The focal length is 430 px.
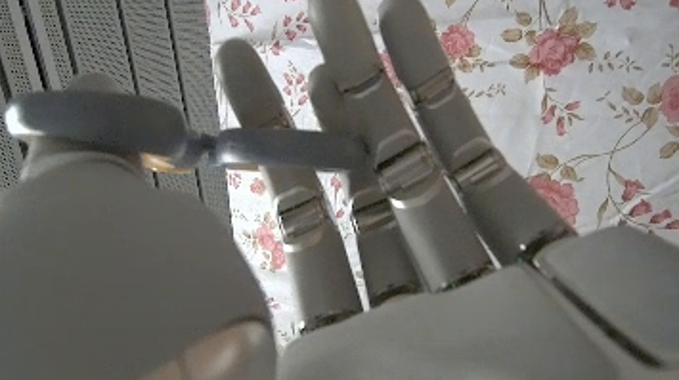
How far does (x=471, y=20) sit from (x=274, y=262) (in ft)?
1.911

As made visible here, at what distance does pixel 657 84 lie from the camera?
53.3 cm

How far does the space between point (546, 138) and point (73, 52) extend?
1334mm

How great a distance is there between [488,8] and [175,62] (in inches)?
50.43

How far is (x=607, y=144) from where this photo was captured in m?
0.574

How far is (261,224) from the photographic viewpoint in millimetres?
915

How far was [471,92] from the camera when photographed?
642mm

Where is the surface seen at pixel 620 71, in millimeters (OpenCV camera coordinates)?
(354, -137, 547)

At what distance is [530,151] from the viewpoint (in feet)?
2.041

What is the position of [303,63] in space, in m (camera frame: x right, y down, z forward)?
(-0.067, -0.210, 0.772)

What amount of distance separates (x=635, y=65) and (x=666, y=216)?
0.608ft

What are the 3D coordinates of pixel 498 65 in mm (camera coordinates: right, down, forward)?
(225, -163, 614)

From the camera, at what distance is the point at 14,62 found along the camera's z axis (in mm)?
1160

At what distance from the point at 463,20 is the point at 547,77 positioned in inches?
5.46

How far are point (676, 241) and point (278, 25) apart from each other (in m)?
0.688

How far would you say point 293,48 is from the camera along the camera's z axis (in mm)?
775

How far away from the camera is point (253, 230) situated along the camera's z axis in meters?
0.929

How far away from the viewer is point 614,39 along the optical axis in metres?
0.541
